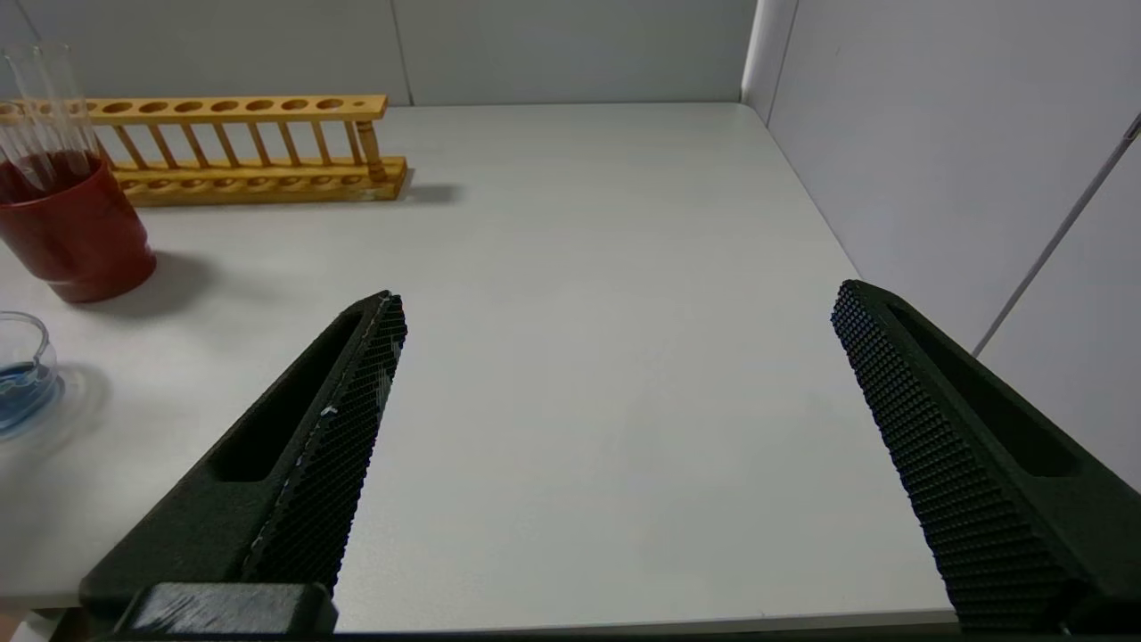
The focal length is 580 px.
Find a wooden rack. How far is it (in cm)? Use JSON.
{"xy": [362, 176], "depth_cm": 58.8}
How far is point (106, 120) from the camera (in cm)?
52.7
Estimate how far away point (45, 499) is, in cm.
31.3
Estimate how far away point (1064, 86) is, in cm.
31.0
